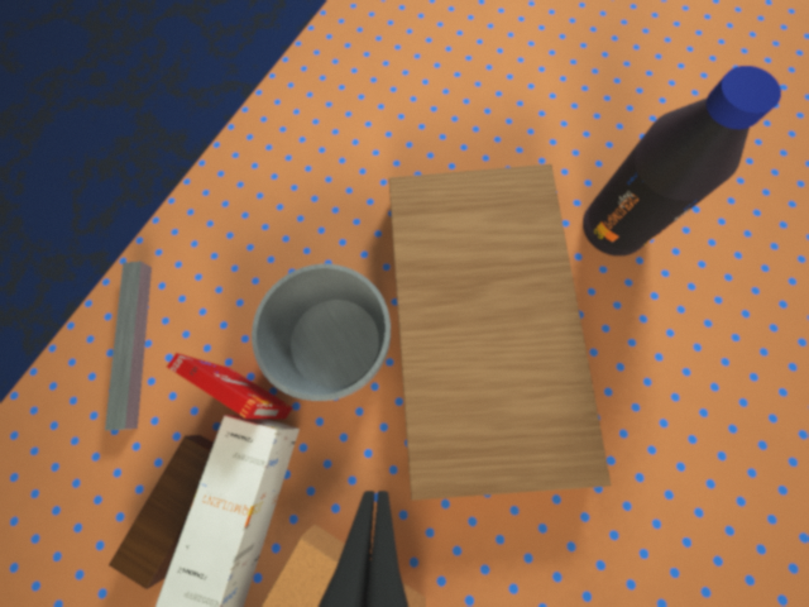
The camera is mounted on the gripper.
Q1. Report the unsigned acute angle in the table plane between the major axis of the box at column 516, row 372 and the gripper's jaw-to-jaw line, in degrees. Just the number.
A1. 86

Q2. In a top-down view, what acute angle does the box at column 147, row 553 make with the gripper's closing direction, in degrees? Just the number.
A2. 64

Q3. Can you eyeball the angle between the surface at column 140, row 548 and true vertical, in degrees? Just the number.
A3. 90

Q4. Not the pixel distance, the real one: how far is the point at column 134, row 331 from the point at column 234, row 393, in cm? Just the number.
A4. 15

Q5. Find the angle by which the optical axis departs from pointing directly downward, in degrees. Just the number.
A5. 15

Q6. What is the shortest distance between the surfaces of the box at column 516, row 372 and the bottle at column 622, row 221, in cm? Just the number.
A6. 3

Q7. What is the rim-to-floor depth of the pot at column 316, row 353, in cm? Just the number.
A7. 5

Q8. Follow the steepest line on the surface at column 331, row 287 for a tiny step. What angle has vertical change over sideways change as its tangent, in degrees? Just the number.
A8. 77

